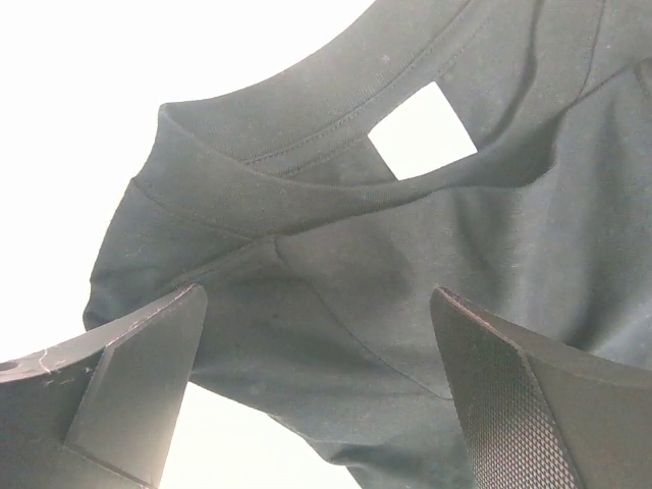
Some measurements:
Of the two, the spot at (517, 302) and the spot at (500, 433), which one is farther back? Answer: the spot at (517, 302)
Tell me the distance from the viewpoint to the spot at (526, 431). Use centimeters. Answer: 8.1 cm
how far is the spot at (500, 433) from the spot at (517, 302) in real life
Use centimeters. Answer: 8.6 cm
